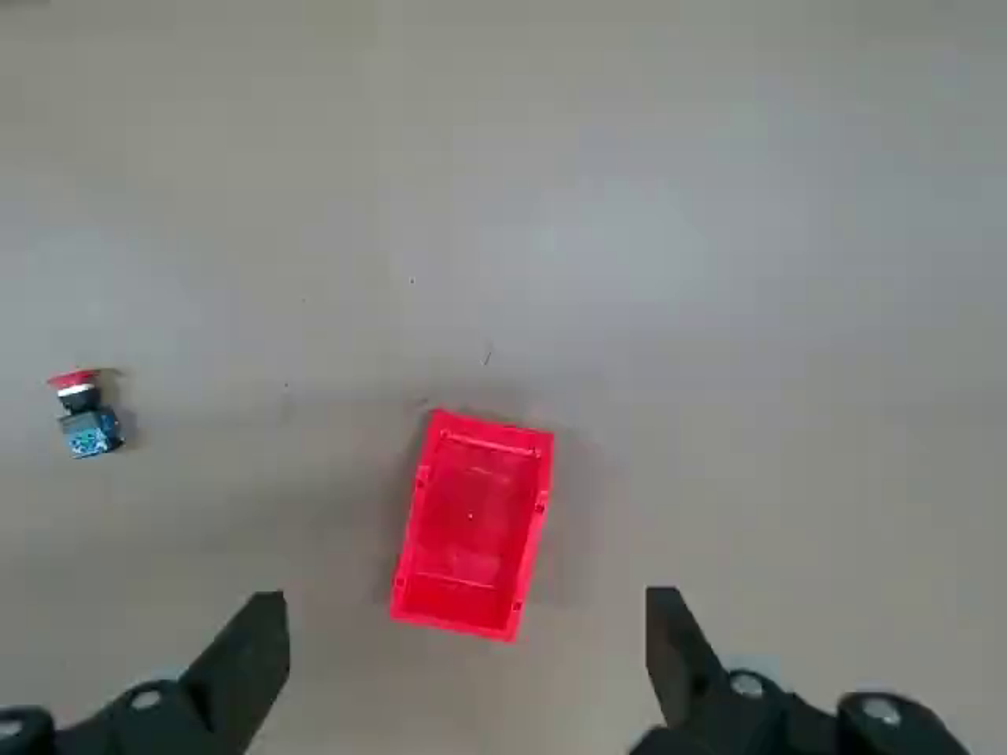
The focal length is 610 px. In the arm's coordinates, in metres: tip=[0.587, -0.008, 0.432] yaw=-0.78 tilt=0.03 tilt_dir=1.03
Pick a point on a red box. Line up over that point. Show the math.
Red box: pixel (483, 472)
Spot straight below the gripper: (501, 399)
Offset right in the picture ≈ -0.017 m
Offset up in the picture ≈ -0.066 m
Picture right, in the arm's axes = (cos(yaw), sin(yaw)) = (cos(-0.78), sin(-0.78)) = (0.711, -0.703)
Picture up, in the arm's axes = (-sin(yaw), cos(yaw)) = (0.703, 0.711)
Move = offset right × picture right + offset up × picture up = -0.017 × (0.711, -0.703) + (-0.066) × (0.703, 0.711) = (-0.058, -0.035) m
Target = tip + move = (0.587, -0.008) + (-0.058, -0.035) = (0.529, -0.043) m
Length of the move = √((-0.058)² + (-0.035)²) = 0.068 m
Lined up to begin with (within 0.02 m)? 0.068 ≥ 0.02, so no
